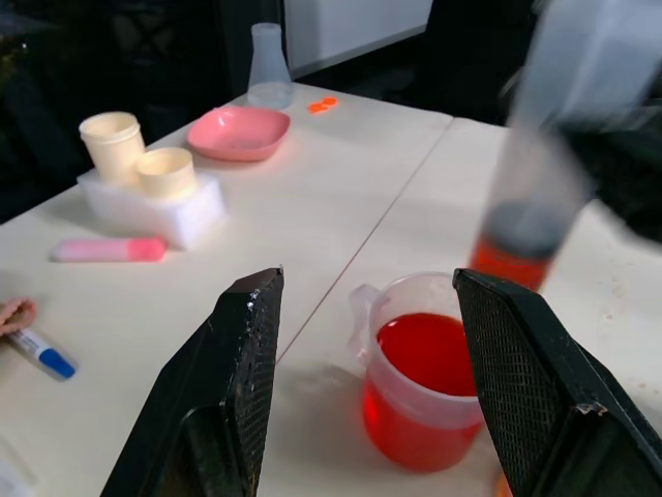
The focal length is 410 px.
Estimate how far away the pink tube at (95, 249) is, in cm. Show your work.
Real size ≈ 13.2 cm
Endpoints: (55, 249), (166, 249)
Size in pixels = 166 − 55 = 111 px
Depth = focal length × real size / size in pixels = 410 × 13.2 / 111 = 48.8 cm
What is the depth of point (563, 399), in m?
0.059
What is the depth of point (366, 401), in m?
0.294
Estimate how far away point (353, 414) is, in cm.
31.7
